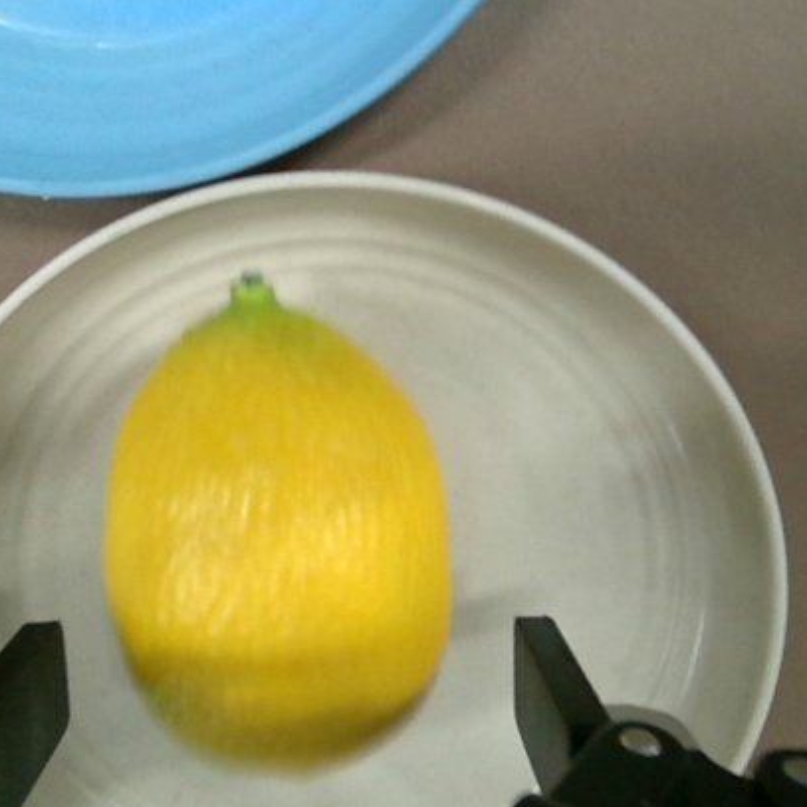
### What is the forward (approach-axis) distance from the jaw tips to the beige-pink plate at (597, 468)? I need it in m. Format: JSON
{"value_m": 0.010}

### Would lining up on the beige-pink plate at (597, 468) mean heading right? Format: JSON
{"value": true}

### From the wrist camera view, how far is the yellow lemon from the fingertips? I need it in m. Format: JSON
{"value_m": 0.034}

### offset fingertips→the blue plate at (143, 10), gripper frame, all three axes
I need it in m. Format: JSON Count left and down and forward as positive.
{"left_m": 0.028, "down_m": -0.127, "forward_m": -0.001}

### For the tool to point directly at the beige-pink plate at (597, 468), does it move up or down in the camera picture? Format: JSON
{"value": "up"}

